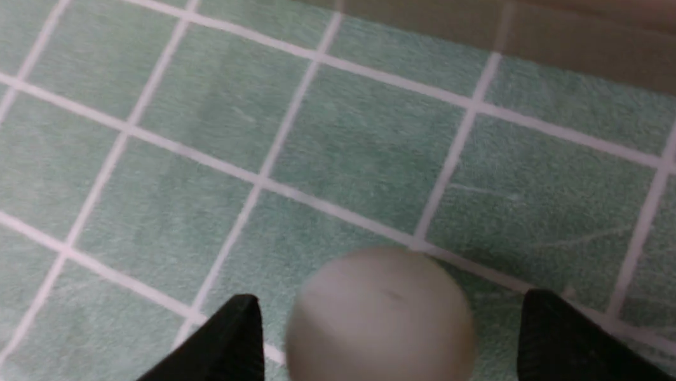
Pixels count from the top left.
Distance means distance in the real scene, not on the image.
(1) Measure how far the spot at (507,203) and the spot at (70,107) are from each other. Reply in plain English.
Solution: I'd say 144 mm.
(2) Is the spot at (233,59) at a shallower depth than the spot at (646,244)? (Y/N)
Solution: N.
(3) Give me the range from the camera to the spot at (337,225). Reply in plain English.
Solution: Roughly 158 mm.
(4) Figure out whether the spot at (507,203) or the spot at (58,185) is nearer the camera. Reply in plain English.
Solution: The nearer one is the spot at (507,203).
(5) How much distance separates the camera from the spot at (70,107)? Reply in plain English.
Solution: The spot at (70,107) sits about 196 mm away.
